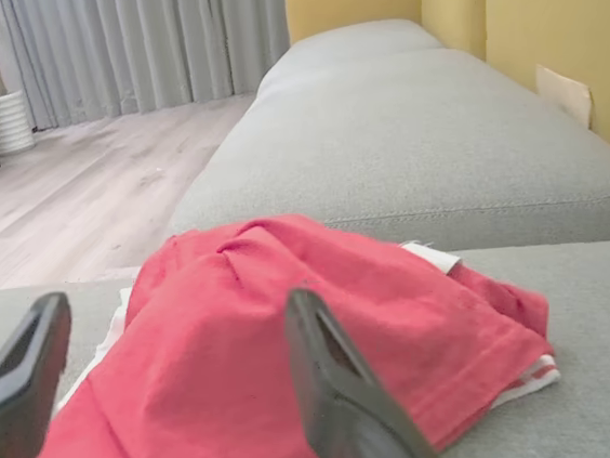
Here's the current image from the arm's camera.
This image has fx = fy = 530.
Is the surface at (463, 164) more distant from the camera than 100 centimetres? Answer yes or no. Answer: No.
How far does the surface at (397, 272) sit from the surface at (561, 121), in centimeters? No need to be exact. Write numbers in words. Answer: Sixty-three centimetres.
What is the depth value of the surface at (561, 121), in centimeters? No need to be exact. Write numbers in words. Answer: Eighty centimetres.
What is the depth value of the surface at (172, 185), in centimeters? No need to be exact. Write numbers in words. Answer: Two hundred one centimetres.
